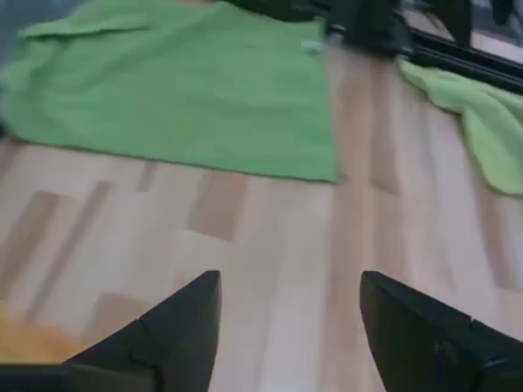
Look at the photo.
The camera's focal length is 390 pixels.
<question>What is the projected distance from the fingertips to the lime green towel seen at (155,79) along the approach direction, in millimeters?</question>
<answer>373 millimeters</answer>
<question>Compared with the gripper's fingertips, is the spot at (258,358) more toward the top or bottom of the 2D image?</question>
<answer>bottom</answer>
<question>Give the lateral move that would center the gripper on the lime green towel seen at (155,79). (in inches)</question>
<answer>4.9 inches to the left</answer>
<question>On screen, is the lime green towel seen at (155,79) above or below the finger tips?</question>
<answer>above</answer>
